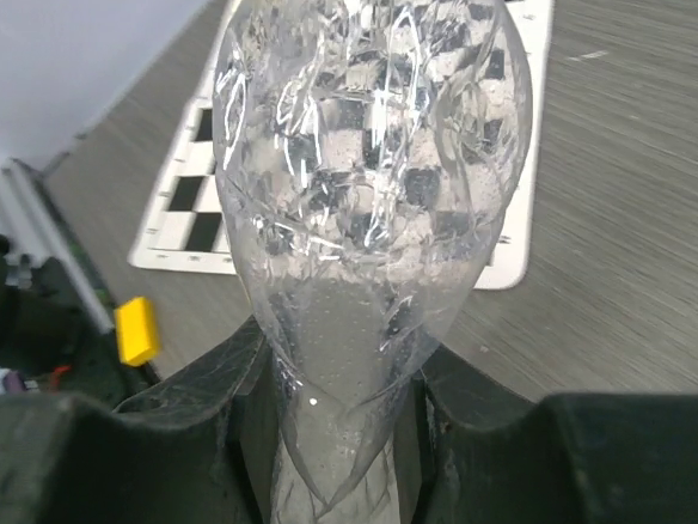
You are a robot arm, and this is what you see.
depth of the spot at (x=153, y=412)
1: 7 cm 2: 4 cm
1: 7 cm
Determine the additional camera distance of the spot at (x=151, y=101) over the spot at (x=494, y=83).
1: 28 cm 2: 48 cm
2: 48 cm
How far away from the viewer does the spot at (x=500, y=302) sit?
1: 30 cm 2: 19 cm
1: 30 cm
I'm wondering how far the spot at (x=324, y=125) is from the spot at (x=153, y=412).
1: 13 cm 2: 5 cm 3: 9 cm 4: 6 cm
2: 5 cm
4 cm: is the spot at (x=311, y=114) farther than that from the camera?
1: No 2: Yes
2: Yes
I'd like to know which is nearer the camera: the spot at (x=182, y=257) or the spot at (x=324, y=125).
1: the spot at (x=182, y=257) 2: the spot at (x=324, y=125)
2: the spot at (x=324, y=125)
